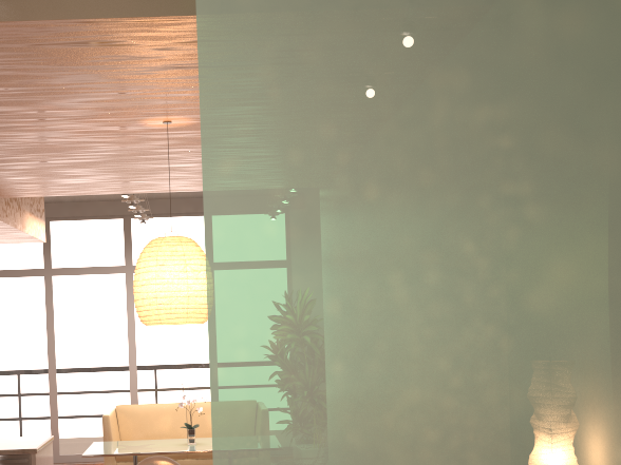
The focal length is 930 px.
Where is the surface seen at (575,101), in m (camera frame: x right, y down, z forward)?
(0.58, -0.28, 2.18)

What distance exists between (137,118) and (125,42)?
1.27 meters

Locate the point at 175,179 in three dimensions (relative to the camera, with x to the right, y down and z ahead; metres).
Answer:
(-0.97, -0.38, 6.73)

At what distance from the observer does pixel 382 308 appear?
2.09 metres

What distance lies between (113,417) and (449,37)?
8.47 m

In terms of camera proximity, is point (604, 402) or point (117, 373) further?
point (117, 373)

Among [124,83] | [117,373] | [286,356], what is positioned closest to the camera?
[286,356]

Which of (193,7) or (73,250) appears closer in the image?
(193,7)

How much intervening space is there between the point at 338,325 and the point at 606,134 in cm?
73

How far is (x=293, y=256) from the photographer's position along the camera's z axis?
2.08 metres

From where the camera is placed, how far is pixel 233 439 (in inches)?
79.9

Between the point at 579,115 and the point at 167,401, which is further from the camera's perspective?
the point at 167,401

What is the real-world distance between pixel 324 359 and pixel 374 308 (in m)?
0.16

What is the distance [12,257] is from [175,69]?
834 cm

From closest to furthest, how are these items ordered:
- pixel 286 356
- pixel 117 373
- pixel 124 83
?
pixel 286 356
pixel 124 83
pixel 117 373

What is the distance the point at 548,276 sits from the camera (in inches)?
84.3

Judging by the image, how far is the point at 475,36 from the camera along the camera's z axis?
2.17 metres

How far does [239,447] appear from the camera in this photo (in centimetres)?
203

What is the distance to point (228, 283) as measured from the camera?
2059mm

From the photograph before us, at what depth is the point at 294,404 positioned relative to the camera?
2052 millimetres

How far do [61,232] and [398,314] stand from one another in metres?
10.0

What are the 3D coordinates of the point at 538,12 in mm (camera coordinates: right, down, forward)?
(496, -480, 2193)

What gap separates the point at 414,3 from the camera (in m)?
2.16
